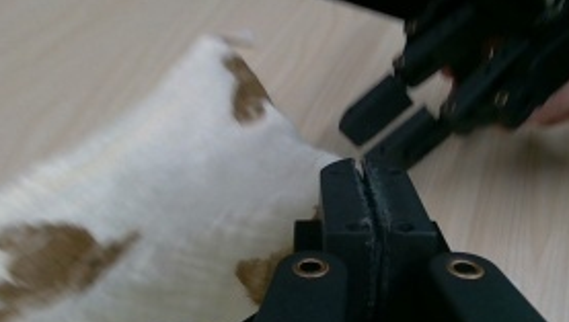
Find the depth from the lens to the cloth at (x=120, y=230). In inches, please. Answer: It's roughly 9 inches from the lens.
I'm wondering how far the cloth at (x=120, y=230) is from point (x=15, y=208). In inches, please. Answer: The distance is about 2 inches.
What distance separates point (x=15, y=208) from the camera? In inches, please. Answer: 9 inches from the camera.
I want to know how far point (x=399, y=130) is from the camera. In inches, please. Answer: It's 8 inches away.
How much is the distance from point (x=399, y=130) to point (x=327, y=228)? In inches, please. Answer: About 5 inches apart.
